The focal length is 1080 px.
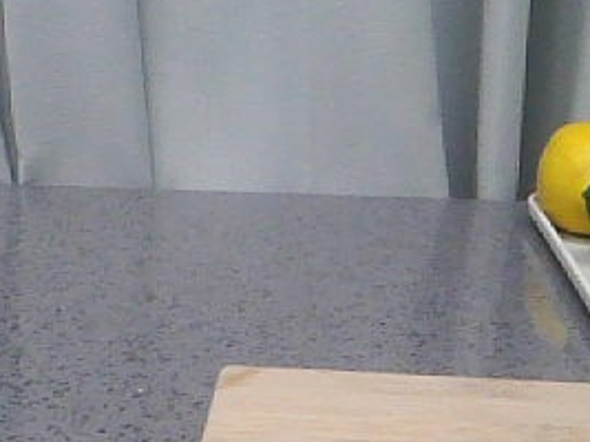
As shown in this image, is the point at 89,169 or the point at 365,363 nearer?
the point at 365,363

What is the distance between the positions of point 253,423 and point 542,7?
17.74 inches

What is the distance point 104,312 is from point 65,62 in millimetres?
246

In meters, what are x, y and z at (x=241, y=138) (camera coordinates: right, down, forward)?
(-0.034, -0.053, 0.698)

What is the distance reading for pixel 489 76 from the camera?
0.697m

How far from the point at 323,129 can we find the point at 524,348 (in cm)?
27.9

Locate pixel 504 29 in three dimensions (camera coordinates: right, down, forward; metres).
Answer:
(0.129, -0.117, 0.687)

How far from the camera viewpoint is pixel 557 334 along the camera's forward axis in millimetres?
468

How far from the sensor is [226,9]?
676 mm

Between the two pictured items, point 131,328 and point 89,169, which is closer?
point 131,328

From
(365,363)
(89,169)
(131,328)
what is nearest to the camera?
(365,363)

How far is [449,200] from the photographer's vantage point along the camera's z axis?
696 mm

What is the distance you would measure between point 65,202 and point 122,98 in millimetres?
76

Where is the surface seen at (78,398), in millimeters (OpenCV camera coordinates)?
(-79, 65, 388)

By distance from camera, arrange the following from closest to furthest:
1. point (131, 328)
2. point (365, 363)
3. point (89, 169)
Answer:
point (365, 363)
point (131, 328)
point (89, 169)

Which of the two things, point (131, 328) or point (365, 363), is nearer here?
point (365, 363)

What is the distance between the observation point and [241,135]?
2.289 ft

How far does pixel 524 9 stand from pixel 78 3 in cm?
27.5

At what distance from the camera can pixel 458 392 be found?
36.5cm

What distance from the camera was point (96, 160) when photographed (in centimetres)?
69.3

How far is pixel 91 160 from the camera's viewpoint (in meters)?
0.692

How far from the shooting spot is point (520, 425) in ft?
1.124

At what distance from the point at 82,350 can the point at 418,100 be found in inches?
13.02
